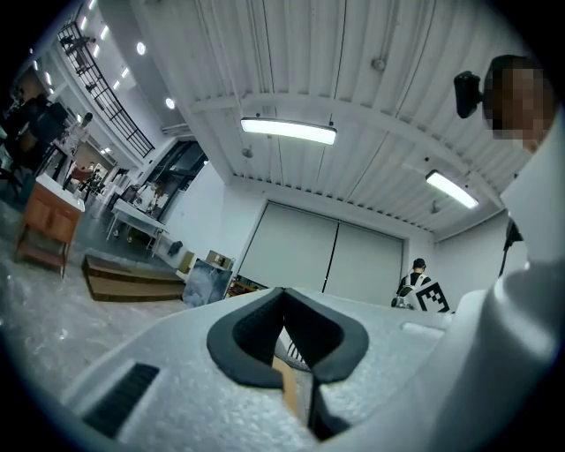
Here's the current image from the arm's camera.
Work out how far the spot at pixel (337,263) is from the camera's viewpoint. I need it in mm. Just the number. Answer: 2590
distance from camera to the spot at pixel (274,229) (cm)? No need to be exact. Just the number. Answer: 294
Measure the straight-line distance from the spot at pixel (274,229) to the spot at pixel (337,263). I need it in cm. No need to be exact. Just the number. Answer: 153
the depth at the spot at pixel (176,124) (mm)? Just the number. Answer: 4398
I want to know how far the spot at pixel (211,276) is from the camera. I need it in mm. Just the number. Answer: 1874
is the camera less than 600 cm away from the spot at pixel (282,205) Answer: Yes
